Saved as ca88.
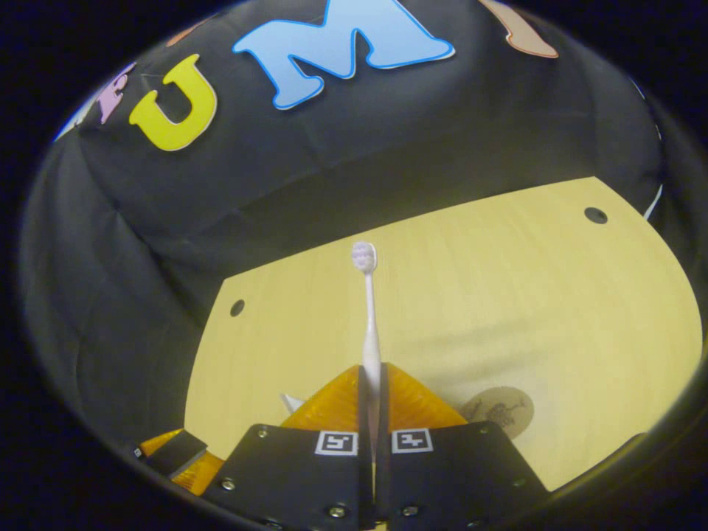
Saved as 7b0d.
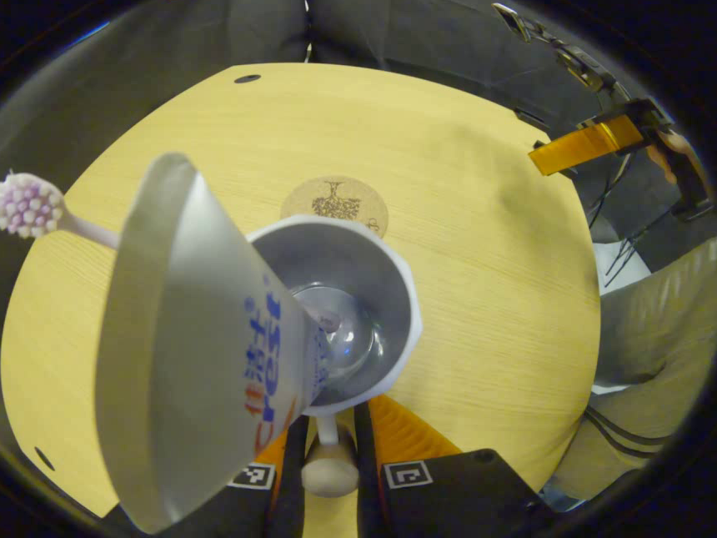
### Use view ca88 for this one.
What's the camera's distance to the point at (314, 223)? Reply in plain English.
The point at (314, 223) has a depth from the camera of 21.2 inches.

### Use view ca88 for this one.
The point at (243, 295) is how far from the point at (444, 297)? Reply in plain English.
Measured point to point, the point at (444, 297) and the point at (243, 295) are 20.0 inches apart.

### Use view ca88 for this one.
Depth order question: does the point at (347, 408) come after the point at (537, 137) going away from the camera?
no

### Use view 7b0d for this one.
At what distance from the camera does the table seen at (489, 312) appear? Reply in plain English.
The table seen at (489, 312) lies at roughly 7.9 inches from the camera.

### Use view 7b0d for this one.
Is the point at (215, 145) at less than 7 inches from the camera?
no

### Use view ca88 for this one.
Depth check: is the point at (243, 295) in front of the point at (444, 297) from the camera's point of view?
no

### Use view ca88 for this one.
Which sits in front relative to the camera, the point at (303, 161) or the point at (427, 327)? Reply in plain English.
Between the point at (303, 161) and the point at (427, 327), the lens is nearest to the point at (427, 327).

